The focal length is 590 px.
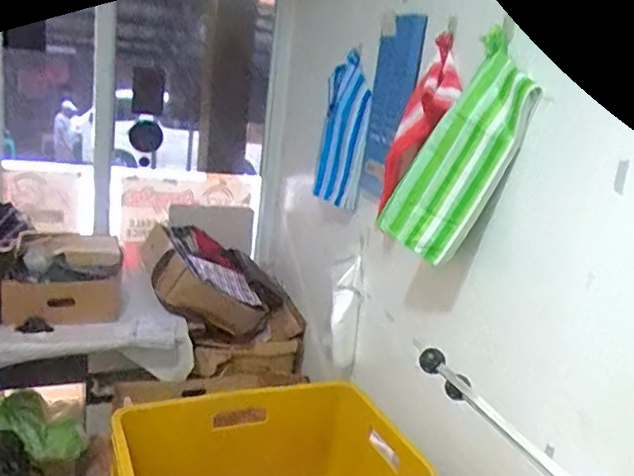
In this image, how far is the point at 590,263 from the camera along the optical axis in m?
1.012

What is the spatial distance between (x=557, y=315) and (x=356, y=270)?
0.782 m

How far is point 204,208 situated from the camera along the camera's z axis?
8.722 ft

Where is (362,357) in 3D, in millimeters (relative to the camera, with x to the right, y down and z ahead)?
(144, 374, 1862)

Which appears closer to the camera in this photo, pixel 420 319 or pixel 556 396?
pixel 556 396

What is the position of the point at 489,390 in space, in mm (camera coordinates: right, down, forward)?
(382, 338, 1311)

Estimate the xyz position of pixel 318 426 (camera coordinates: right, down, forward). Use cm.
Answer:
(0.3, 40.3, 126.9)

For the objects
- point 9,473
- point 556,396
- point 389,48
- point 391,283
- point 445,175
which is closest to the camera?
point 556,396

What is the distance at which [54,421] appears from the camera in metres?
2.445

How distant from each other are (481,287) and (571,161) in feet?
1.218

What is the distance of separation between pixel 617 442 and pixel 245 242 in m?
2.036

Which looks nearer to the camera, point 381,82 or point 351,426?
point 351,426

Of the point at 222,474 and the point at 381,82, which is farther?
the point at 381,82

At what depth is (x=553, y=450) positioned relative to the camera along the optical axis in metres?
1.084

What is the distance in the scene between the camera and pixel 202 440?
1.204 meters

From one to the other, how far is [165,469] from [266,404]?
23.7 centimetres

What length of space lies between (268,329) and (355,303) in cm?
60.0

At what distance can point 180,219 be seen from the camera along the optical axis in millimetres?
2622

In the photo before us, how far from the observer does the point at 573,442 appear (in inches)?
40.46

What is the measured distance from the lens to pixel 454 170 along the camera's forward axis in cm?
123.0

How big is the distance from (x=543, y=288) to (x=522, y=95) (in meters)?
0.374

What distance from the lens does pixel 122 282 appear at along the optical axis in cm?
200.8

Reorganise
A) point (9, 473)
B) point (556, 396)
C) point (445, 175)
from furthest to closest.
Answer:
point (9, 473)
point (445, 175)
point (556, 396)
